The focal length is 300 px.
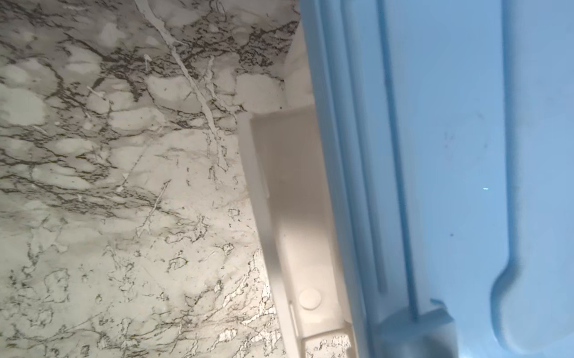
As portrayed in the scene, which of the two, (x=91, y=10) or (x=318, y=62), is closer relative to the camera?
(x=318, y=62)

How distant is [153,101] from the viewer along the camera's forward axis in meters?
0.235

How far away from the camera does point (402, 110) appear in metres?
0.078

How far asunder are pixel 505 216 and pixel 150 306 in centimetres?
25.4

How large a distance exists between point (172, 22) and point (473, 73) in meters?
0.209

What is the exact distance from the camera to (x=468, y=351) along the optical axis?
8.5 cm

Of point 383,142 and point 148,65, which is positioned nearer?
point 383,142

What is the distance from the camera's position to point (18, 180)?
0.741 feet

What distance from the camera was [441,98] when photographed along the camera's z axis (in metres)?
0.080

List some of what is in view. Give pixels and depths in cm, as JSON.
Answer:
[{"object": "lid", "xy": [545, 174], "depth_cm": 8.8}]

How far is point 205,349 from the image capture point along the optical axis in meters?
0.260

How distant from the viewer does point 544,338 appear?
0.303 feet

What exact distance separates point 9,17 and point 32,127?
0.058m

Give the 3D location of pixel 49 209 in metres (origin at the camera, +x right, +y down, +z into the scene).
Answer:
(-0.157, 0.021, 0.230)

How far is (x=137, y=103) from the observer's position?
0.234 metres

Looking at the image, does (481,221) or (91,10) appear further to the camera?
(91,10)

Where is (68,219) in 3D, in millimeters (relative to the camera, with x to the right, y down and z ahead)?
(-147, 28, 233)

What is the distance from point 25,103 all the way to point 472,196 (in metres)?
0.261
